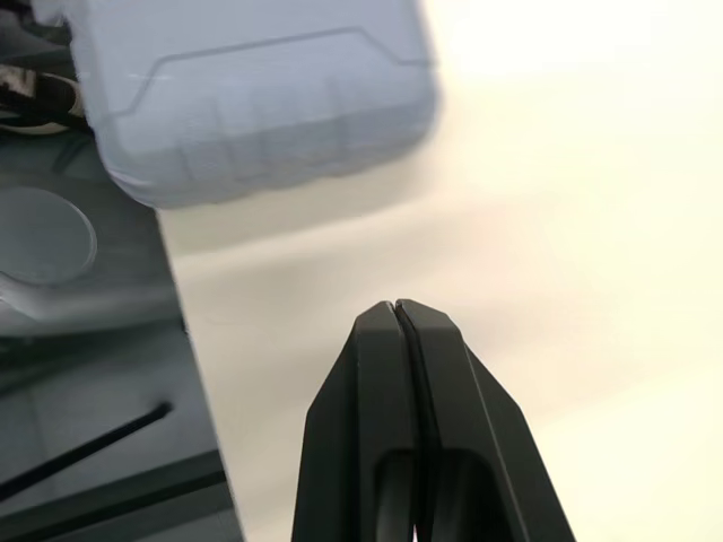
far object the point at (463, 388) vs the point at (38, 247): The point at (38, 247).
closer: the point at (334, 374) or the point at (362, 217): The point at (334, 374).
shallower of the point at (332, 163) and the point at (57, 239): The point at (332, 163).
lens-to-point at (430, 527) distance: 6.2 centimeters.
